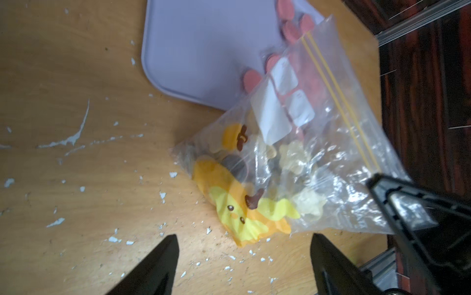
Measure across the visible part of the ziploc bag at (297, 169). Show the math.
Actual span ~ 16.4 cm
Opposite edges: (222, 224), (373, 115)
Span in pixels = sqrt((373 - 222)**2 + (224 - 115)**2) = 186 px
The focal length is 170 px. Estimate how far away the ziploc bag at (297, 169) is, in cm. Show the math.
Distance = focal length * actual span / span in pixels = 170 * 16.4 / 186 = 15.0 cm
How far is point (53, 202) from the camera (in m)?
0.154
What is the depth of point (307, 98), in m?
0.132
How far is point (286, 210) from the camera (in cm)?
15.3
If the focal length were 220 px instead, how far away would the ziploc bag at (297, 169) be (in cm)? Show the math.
Distance = focal length * actual span / span in pixels = 220 * 16.4 / 186 = 19.4 cm
